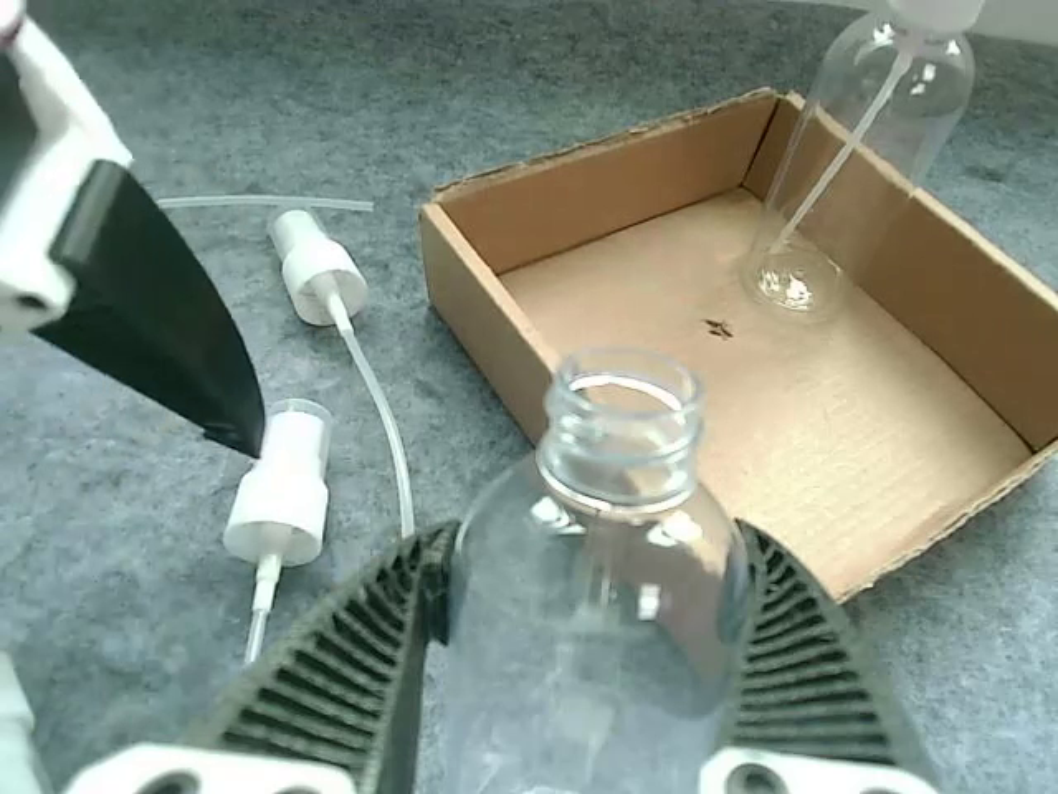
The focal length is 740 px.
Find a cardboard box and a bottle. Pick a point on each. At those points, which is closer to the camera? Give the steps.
Cardboard box: at (876, 425), depth ≈ 24.5 cm
Bottle: at (600, 578), depth ≈ 10.7 cm
Depths: 10.7 < 24.5
Closer: bottle
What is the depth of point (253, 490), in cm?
18.9
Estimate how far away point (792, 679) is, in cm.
9.3
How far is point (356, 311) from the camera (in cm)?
25.2
